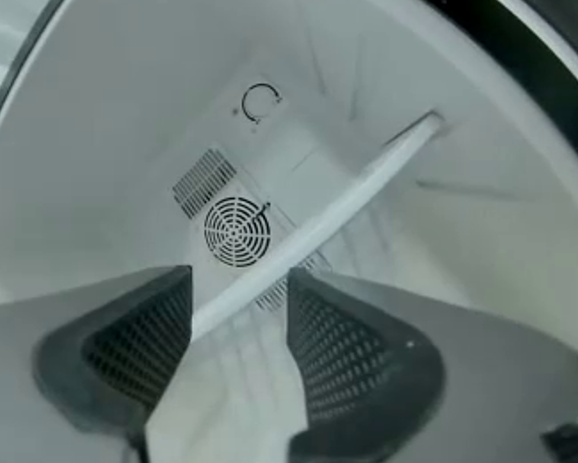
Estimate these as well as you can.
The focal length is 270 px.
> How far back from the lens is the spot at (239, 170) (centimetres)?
About 29.8 centimetres
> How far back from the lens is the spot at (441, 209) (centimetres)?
About 22.3 centimetres
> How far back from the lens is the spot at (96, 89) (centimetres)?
About 15.7 centimetres
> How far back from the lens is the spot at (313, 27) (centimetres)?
About 11.8 centimetres
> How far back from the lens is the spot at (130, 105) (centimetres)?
About 20.0 centimetres
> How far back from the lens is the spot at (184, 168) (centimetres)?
About 31.0 centimetres
